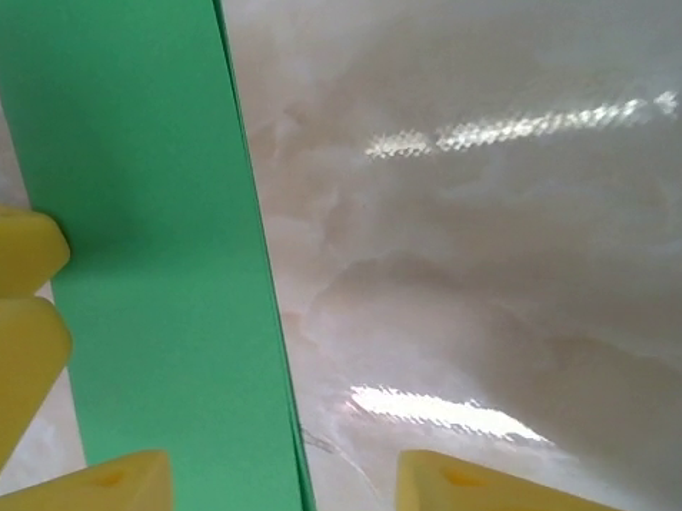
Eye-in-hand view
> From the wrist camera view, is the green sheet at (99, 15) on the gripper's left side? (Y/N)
Y
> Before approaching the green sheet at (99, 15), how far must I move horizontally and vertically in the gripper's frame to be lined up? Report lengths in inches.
1.8 in to the left; 2.7 in up
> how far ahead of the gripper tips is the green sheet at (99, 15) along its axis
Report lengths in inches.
3.2 in
